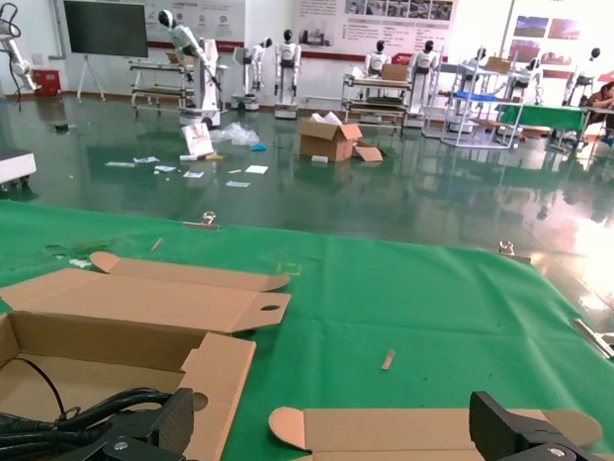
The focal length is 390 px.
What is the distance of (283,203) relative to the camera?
3.034 meters

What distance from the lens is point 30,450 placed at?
0.285 m

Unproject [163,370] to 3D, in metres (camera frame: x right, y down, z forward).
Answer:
(-0.153, 0.149, 0.411)

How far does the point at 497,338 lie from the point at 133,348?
0.441 metres

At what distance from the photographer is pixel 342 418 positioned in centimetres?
36.5

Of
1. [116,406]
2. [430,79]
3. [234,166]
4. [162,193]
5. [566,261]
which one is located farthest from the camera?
[430,79]

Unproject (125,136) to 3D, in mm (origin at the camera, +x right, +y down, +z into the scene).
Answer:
(-2067, -1073, 4394)

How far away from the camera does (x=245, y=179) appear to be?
3461 millimetres

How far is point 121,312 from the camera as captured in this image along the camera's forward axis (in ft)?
1.388

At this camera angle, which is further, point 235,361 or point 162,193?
point 162,193

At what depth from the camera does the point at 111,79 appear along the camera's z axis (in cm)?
583.2

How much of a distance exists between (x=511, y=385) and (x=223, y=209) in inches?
101.35

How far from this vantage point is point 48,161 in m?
3.415

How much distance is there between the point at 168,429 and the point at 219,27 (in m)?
6.250

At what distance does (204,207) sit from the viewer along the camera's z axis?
9.300 ft

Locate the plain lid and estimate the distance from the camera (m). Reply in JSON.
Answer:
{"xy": [405, 429], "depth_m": 0.356}

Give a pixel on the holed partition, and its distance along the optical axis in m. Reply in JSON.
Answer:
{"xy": [219, 370], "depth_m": 0.345}

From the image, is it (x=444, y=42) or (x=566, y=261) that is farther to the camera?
(x=444, y=42)

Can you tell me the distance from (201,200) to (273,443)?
2.761m
